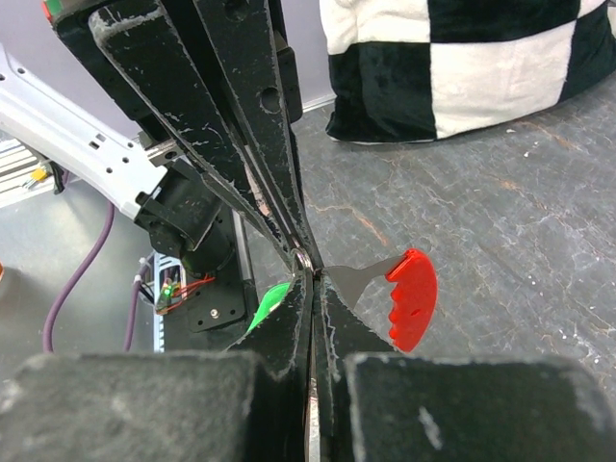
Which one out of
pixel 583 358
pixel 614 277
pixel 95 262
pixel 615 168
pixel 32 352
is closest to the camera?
pixel 583 358

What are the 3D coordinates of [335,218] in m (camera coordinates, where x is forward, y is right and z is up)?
(0.535, 0.035, 0.016)

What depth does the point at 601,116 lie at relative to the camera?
52.7cm

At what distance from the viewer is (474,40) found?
45.8 centimetres

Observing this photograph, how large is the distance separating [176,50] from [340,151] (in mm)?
489

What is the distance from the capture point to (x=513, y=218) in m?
0.474

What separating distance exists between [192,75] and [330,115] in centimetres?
48.3

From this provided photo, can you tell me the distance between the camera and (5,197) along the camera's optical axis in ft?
2.382

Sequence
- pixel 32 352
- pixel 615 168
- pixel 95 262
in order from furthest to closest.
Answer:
pixel 95 262 → pixel 32 352 → pixel 615 168

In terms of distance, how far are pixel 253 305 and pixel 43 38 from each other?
19.01 inches

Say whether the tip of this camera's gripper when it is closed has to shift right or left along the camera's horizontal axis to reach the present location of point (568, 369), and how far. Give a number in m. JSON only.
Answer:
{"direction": "right", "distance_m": 0.018}

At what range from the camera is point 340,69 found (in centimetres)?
55.1

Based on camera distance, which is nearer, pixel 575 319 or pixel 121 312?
pixel 575 319

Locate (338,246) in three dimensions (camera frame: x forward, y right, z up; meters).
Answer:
(0.509, 0.037, -0.019)

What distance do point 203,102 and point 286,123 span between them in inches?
1.22

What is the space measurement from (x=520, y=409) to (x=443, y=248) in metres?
0.464

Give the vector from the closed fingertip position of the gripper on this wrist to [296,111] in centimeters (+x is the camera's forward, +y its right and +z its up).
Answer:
(6.1, -0.8, 7.8)

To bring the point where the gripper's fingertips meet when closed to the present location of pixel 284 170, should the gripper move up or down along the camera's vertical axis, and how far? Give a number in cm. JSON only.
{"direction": "up", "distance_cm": 4.0}

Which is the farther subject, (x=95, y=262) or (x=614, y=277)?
(x=95, y=262)

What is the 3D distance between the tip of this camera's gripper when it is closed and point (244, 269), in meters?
0.381

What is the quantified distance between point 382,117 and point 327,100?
147mm

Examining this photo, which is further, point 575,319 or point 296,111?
point 575,319

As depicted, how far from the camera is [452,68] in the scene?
48.6cm

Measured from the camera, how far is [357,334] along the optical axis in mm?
87

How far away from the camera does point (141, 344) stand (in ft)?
1.622

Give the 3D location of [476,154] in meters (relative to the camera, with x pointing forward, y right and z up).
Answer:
(0.540, 0.222, 0.101)

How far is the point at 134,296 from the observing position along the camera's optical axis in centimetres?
53.0
